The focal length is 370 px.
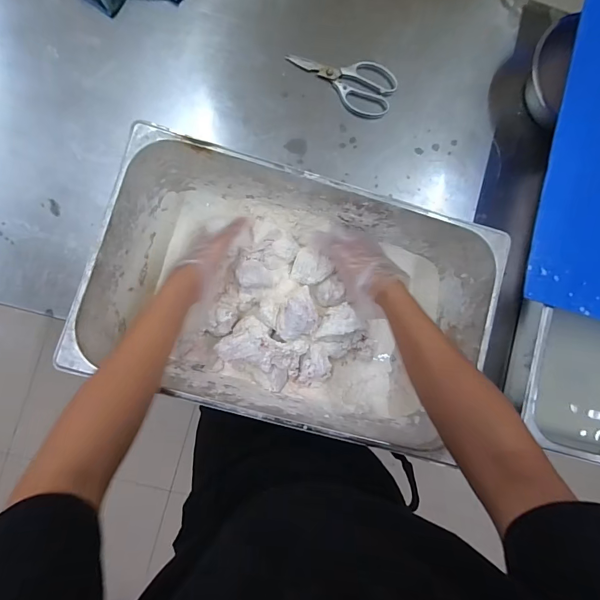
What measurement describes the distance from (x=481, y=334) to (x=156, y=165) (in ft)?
1.642

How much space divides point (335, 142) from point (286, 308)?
32.1cm

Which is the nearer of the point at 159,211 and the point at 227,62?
the point at 159,211

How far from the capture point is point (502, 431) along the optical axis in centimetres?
36.9

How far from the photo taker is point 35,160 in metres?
0.583

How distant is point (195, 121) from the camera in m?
0.635

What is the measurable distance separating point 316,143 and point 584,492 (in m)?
1.480

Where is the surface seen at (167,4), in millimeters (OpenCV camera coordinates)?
(-229, -512, 617)

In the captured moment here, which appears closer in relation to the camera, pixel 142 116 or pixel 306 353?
pixel 306 353

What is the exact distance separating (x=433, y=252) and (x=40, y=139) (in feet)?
2.227

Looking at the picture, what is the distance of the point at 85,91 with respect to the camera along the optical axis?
23.99 inches

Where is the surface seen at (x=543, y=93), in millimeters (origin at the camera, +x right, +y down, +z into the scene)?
(400, -341, 605)

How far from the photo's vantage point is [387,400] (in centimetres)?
60.7

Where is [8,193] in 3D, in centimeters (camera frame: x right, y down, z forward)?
(-46.5, -16.9, 57.0)

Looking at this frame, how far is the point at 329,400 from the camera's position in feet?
1.883

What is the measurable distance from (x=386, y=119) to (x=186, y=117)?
35.5cm

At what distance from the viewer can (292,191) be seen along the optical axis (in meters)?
0.519

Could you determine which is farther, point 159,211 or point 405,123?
point 405,123

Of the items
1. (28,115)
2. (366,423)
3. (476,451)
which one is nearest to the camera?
(476,451)

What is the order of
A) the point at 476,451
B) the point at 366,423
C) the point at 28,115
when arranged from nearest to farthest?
the point at 476,451, the point at 366,423, the point at 28,115

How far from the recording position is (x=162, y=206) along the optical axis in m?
0.580

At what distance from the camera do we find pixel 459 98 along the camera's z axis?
26.52 inches

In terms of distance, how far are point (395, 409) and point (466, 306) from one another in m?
0.199
